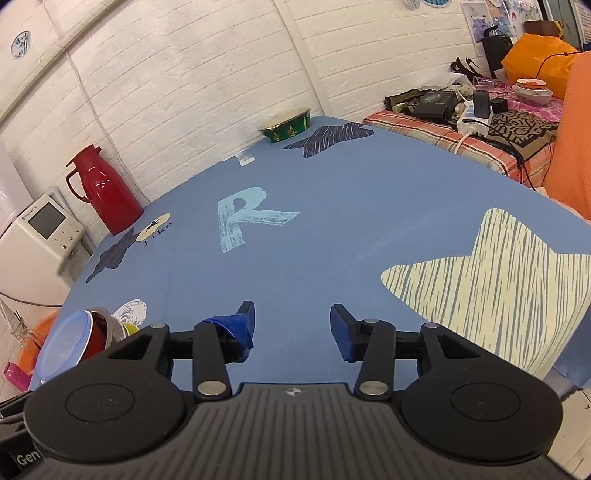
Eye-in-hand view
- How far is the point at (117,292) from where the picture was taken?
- 41.7 cm
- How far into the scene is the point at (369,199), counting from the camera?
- 32.9 cm
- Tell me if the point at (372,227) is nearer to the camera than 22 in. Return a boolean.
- True
